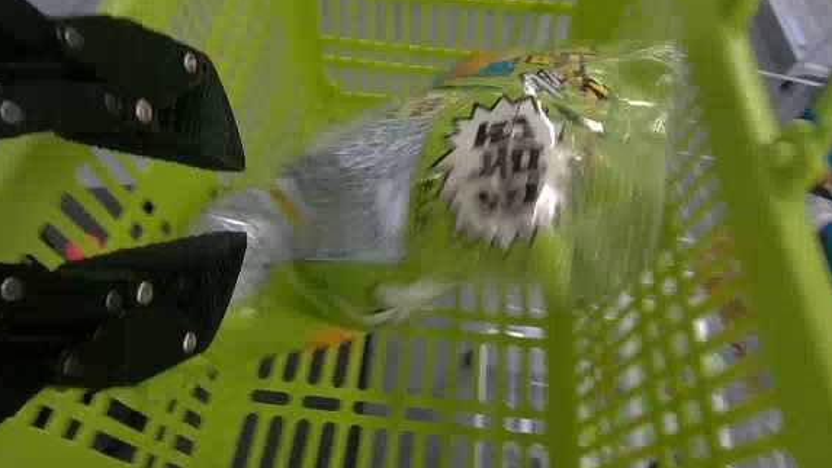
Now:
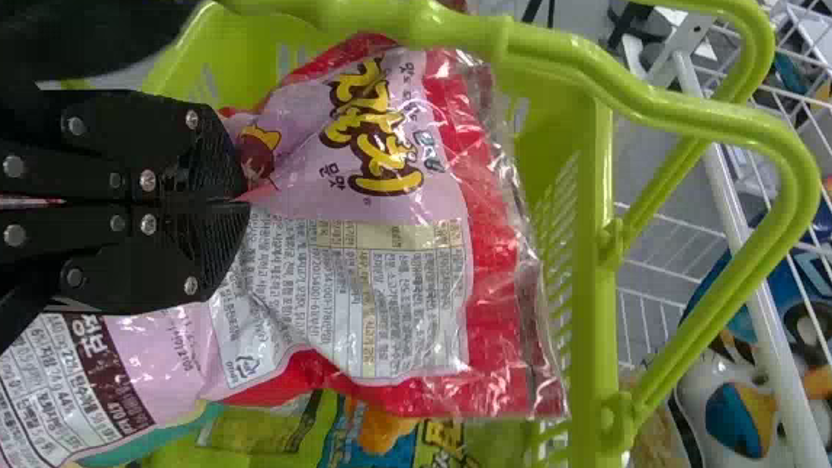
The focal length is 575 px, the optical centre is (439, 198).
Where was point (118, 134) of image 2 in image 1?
on the gripper
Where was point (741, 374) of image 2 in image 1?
out of view
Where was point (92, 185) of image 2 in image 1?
on the gripper
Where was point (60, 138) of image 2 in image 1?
on the gripper
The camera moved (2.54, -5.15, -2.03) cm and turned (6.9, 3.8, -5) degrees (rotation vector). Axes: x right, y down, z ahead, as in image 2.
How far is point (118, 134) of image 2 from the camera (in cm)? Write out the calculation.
In image 1: it moves with the camera, so can't triangulate
Estimated depth ≈ 12.0 cm
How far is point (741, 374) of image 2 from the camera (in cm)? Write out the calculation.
In image 1: out of view, so can't triangulate
Estimated depth ≈ 42.7 cm
